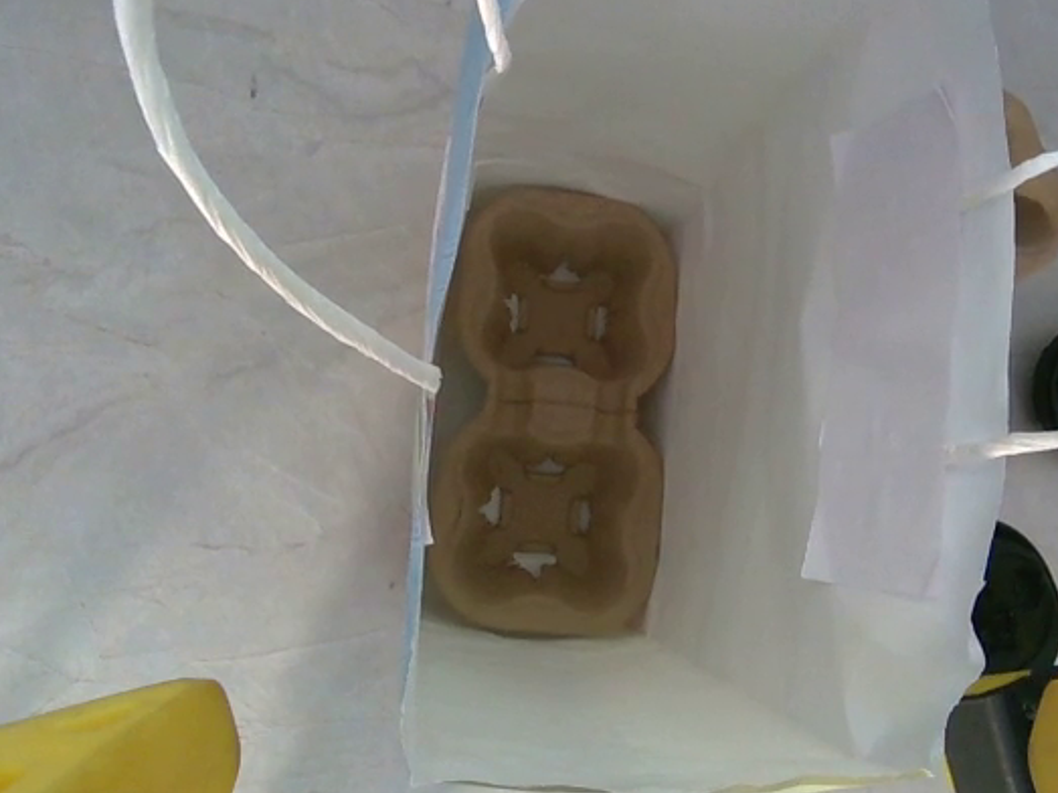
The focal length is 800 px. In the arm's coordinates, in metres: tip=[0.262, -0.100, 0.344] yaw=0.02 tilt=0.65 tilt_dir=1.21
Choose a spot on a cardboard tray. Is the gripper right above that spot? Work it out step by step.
Cardboard tray: pixel (549, 431)
Going straight down, the gripper lands at: (466, 585)
Error right in the image ≈ 0.036 m
Error up in the image ≈ 0.070 m
Image right, in the arm's axes = (cos(yaw), sin(yaw)) = (cos(0.02), sin(0.02)) = (1.000, 0.020)
Image up, in the arm's axes = (-sin(yaw), cos(yaw)) = (-0.020, 1.000)
Move = error right * image right + error up * image up = 0.036 * (1.000, 0.020) + 0.070 * (-0.020, 1.000) = (0.035, 0.071) m
New position = tip + move = (0.262, -0.100) + (0.035, 0.071) = (0.297, -0.029) m
Length of the move = sqrt(0.035^2 + 0.071^2) = 0.079 m
Lined up (within 0.02 m)? 0.079 >= 0.02, so no
